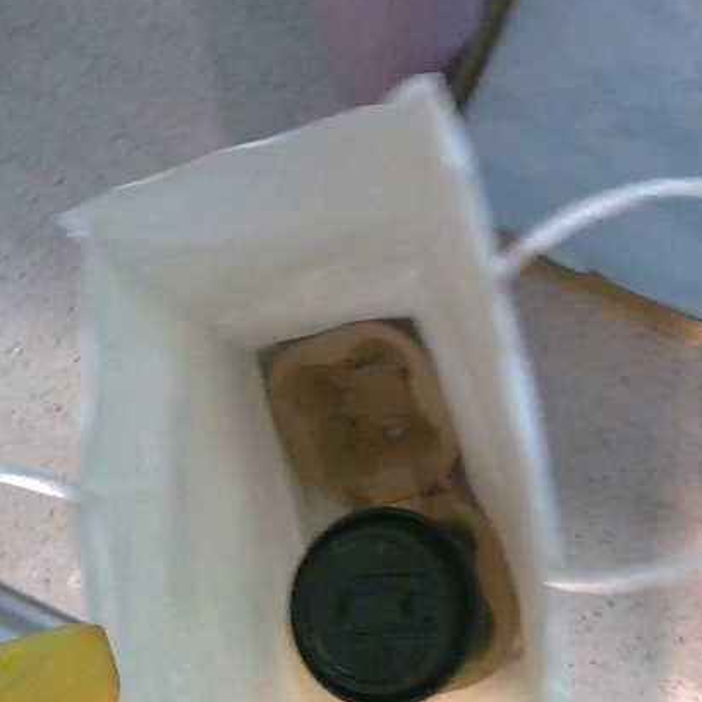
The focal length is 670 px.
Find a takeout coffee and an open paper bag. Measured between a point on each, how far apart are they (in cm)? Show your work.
Takeout coffee: at (388, 606), depth ≈ 28.8 cm
Open paper bag: at (165, 423), depth ≈ 23.8 cm
Gap across the image ≈ 11.0 cm
Depth gap = 28.8 - 23.8 = 5.0 cm
Straight-line distance = √(gap across the image² + depth gap²) = √(11.0² + 5.0²) = 12.1 cm
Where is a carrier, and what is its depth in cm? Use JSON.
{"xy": [354, 395], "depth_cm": 41.4}
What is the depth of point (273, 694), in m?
0.283
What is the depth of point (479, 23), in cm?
40.0
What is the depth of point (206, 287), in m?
0.272
